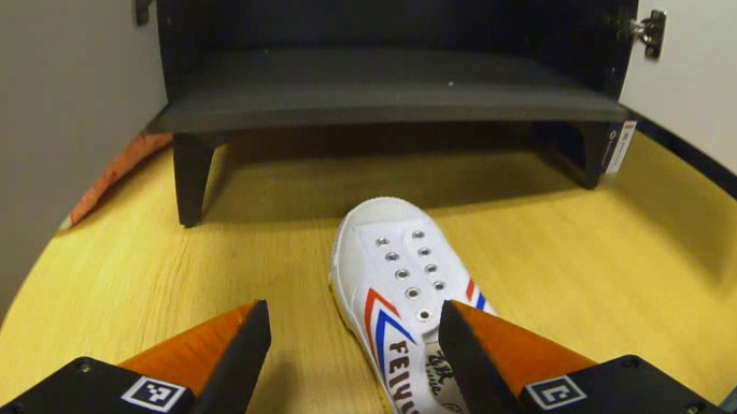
> Point (132, 40) is it farther from camera than point (639, 176)? Return JSON.
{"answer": false}
> Let me check the distance from point (281, 167) to point (516, 51). Answer in cm. Return JSON.
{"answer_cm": 44.5}
> Check whether the distance from the camera to point (281, 167) is below 80 cm. Return JSON.
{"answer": true}
> Say the depth of point (516, 51). Answer in cm. Return JSON.
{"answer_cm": 48.7}
> distance camera point (258, 401)
Answer in cm. Return JSON.
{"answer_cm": 16.1}
> If I'm looking through this camera, how far away is point (182, 117)? Answer in cm. Return JSON.
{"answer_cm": 19.7}
